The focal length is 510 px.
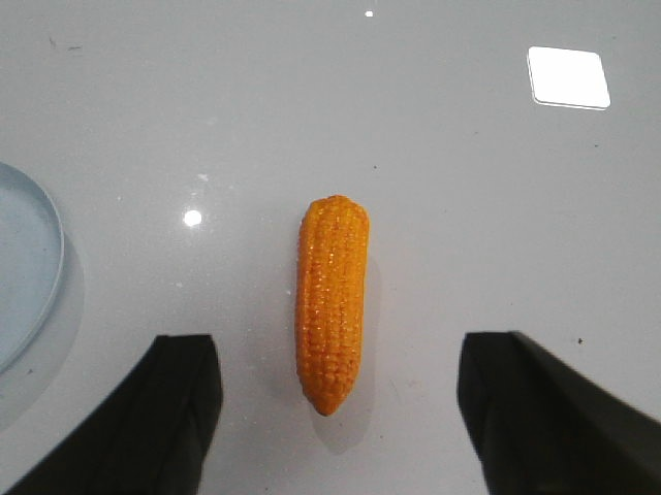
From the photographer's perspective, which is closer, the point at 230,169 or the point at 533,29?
the point at 230,169

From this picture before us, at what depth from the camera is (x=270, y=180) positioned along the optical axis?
0.39m

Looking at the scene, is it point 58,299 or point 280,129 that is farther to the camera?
point 280,129

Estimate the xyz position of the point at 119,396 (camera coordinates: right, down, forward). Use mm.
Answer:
(-36, 28, 89)

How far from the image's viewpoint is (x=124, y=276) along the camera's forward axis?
1.114 feet

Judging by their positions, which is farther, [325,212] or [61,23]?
[61,23]

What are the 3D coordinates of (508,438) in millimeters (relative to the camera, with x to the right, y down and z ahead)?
(30, 34, 85)

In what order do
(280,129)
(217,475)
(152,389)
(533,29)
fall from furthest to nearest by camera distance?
(533,29)
(280,129)
(217,475)
(152,389)

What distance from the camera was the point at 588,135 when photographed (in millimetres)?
425

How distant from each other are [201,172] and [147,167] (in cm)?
4.1

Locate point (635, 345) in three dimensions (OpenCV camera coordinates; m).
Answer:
(0.202, 0.072, 0.336)

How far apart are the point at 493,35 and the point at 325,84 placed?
17.2cm

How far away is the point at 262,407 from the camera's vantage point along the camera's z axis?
11.97 inches

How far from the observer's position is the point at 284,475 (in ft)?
0.94

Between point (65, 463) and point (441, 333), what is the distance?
0.28 metres

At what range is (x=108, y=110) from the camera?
409 millimetres

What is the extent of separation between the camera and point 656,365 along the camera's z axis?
330 mm

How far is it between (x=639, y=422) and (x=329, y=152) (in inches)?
13.41

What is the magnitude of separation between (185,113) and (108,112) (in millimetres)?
59

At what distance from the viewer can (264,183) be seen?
1.258 feet

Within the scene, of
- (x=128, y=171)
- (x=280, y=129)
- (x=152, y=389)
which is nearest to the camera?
(x=152, y=389)

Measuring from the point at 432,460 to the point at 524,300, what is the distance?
12.4 centimetres

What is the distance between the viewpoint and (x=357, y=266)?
0.31 meters
